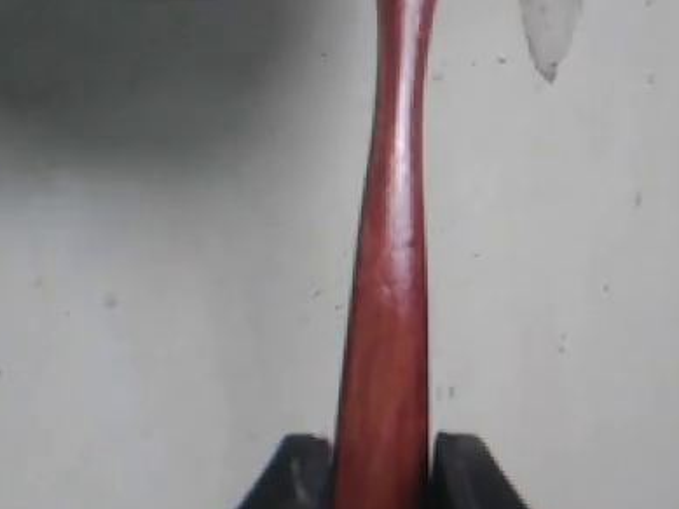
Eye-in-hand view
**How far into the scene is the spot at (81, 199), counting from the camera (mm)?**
That's 251 mm.

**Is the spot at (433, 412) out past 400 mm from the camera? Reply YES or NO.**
NO

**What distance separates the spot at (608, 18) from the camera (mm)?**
336 mm or so.

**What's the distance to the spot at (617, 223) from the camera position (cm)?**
I'd say 36 cm.

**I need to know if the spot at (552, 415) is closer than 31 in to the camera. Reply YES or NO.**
YES

